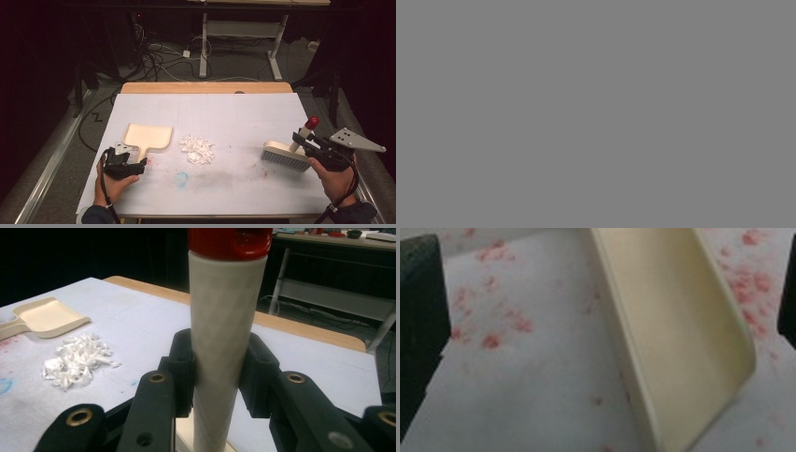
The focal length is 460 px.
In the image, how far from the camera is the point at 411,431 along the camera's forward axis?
0.115 m

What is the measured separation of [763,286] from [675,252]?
0.026m

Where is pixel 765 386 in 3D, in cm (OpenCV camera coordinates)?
(4.2, 1.2, 11.8)

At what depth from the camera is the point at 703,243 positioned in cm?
12.2

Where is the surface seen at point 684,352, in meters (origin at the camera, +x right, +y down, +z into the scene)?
(0.022, 0.003, 0.121)

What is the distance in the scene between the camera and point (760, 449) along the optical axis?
0.114m

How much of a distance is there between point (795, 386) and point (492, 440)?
76 mm

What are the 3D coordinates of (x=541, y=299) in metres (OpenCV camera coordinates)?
(-0.015, -0.011, 0.126)

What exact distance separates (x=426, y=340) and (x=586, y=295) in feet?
0.164

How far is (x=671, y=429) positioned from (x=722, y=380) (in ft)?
0.060

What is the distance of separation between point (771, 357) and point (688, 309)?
24 mm

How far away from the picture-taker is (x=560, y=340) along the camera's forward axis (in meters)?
0.122

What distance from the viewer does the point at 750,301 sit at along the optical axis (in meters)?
0.125

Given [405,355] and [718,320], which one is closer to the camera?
[405,355]

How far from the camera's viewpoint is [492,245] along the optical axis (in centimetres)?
13.1

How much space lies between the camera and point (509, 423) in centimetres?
11.6

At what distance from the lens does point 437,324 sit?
0.305ft

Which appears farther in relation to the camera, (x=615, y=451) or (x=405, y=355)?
(x=615, y=451)

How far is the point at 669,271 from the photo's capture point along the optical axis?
0.128 m

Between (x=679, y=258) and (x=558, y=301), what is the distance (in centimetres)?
3.6
